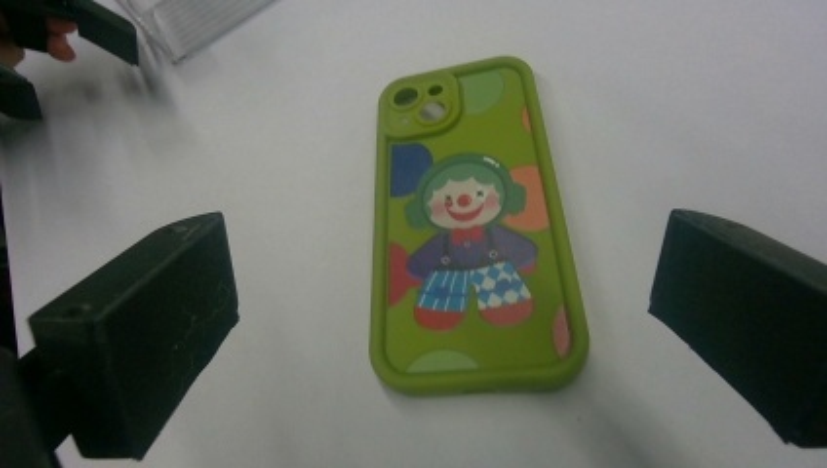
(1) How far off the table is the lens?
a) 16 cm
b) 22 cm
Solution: a
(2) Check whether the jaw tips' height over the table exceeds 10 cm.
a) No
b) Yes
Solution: a
